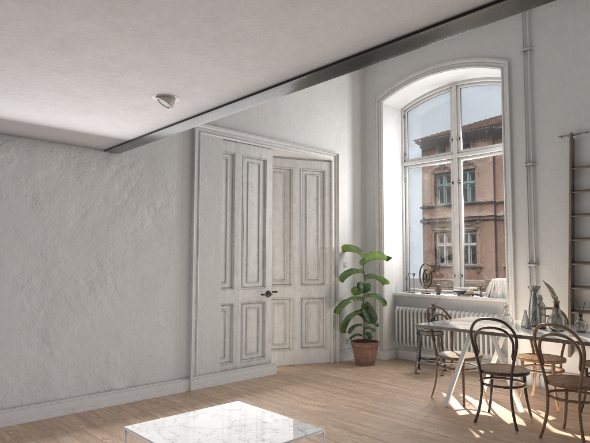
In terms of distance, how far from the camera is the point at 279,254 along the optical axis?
6.93m

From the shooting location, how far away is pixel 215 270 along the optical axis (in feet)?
19.1

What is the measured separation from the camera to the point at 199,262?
567 centimetres

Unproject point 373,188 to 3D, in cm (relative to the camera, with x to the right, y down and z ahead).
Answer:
(117, -55, 758)

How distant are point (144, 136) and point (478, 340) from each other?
469 centimetres

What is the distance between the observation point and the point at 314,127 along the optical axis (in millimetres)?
7045

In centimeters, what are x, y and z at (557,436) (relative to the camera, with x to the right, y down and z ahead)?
(209, 168, 408)

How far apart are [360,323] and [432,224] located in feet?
5.89

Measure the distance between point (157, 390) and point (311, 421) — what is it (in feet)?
5.70

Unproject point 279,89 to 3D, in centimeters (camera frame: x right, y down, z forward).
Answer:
(-9, -85, 317)

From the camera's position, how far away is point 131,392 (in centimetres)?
503

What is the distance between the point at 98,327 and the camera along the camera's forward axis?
4.87 m

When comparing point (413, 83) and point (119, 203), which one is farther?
point (413, 83)

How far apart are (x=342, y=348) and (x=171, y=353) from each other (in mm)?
2719

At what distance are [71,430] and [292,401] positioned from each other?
2021 millimetres

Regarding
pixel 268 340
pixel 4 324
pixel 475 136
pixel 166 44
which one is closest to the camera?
pixel 166 44

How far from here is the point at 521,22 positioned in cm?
609

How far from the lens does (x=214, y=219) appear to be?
5.84m

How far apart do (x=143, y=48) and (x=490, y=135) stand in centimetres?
543

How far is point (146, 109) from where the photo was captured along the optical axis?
366cm

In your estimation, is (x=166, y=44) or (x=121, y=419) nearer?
(x=166, y=44)

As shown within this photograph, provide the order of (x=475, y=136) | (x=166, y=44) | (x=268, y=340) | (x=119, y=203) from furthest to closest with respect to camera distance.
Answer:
1. (x=475, y=136)
2. (x=268, y=340)
3. (x=119, y=203)
4. (x=166, y=44)

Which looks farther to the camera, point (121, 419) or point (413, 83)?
point (413, 83)
